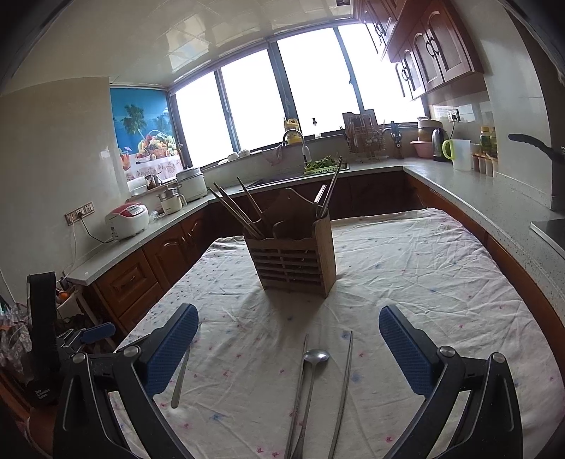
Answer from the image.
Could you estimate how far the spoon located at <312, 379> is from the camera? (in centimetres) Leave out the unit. 23.3
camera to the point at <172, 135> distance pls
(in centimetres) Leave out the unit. 206.0
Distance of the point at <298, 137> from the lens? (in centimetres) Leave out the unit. 174.7
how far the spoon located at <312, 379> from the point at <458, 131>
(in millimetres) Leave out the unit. 1733
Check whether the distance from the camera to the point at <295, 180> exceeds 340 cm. No.
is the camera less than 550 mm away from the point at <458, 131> No.
